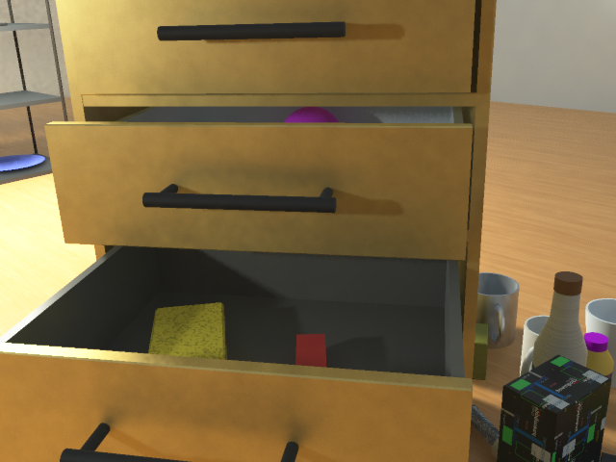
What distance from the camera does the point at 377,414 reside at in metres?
0.370

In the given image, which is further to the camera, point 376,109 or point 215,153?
point 376,109

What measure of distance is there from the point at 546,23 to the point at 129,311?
2.823 metres

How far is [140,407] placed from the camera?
1.317ft

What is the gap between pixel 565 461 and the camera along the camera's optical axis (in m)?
0.658

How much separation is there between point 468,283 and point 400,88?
0.590 feet

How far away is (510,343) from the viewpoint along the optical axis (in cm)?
105.0

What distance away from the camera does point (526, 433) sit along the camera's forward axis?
658mm

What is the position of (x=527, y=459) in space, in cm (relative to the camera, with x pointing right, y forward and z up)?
(22.4, 66.4, -23.3)

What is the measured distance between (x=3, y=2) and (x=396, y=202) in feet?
12.068

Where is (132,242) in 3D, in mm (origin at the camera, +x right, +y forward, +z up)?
(-144, 532, -9)

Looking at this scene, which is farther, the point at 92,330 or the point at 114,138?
the point at 92,330

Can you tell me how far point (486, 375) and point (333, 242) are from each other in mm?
571

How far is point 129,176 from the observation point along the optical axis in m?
0.512

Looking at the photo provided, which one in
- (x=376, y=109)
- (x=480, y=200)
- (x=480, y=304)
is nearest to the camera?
(x=480, y=200)

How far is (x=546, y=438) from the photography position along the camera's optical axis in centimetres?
63.8

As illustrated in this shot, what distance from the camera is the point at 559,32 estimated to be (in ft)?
9.593

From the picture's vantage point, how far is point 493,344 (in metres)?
1.038

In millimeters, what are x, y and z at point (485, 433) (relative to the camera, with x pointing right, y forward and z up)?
(223, 816, -254)

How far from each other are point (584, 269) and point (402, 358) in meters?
0.889

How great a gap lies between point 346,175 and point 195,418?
0.200 m

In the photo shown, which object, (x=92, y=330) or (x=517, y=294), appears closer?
(x=92, y=330)

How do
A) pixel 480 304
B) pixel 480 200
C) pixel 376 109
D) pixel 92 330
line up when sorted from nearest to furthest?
1. pixel 480 200
2. pixel 92 330
3. pixel 376 109
4. pixel 480 304
